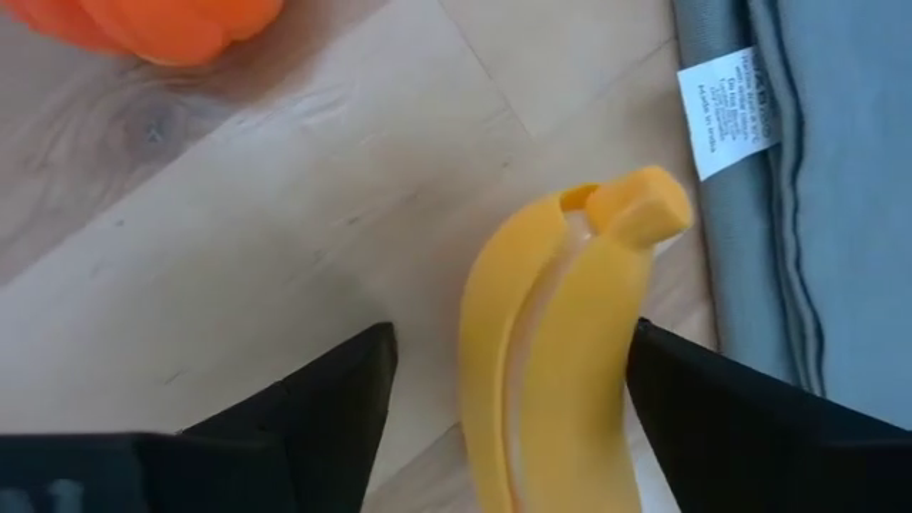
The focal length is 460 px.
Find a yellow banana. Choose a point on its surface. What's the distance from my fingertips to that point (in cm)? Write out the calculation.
Where the fingertips would meet: at (503, 341), depth ≈ 11.0 cm
Yellow banana: at (560, 349), depth ≈ 8.4 cm
Ahead = object depth − fingertip depth = 8.4 − 11.0 = -2.6 cm
Right of the fingertips ≈ 0.8 cm
Down from the fingertips ≈ -0.3 cm
Distance = √(ahead² + right² + down²) = √((-2.6)² + 0.8² + (-0.3)²) = 2.7 cm
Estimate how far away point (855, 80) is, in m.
0.111
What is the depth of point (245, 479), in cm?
5.0
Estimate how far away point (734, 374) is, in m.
0.075
